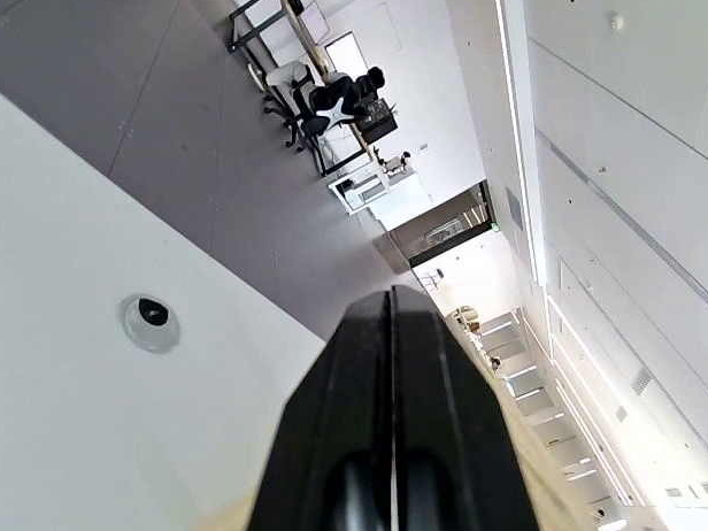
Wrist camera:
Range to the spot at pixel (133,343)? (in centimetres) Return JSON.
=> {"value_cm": 33.7}
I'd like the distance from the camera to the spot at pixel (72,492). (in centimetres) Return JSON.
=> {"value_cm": 23.4}
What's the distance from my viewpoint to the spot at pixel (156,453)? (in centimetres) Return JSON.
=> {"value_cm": 30.2}
